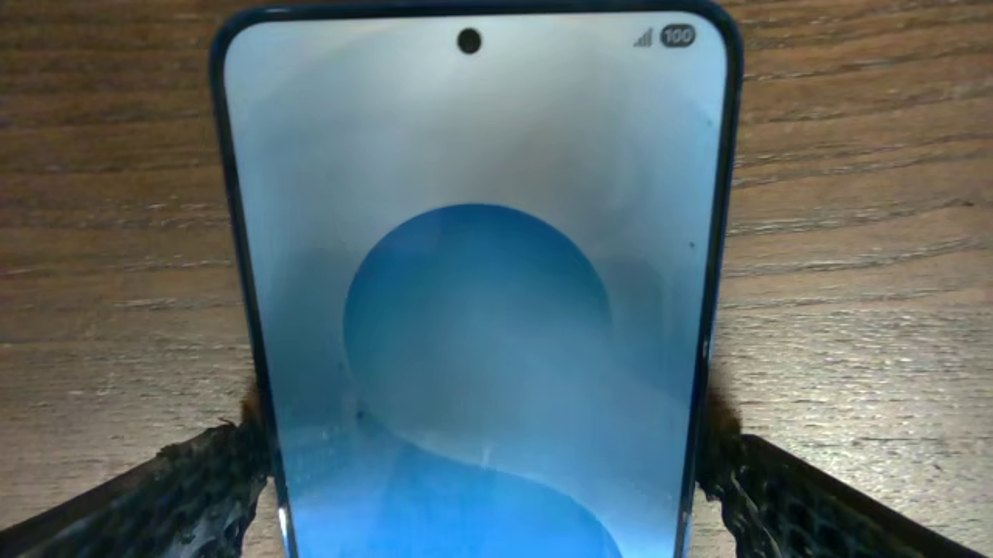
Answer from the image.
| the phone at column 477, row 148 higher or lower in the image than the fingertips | Higher. |
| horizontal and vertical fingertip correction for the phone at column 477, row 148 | Left: 2mm, up: 56mm. |
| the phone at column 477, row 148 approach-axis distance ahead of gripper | 7mm. |
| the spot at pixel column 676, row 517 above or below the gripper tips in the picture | Below. |
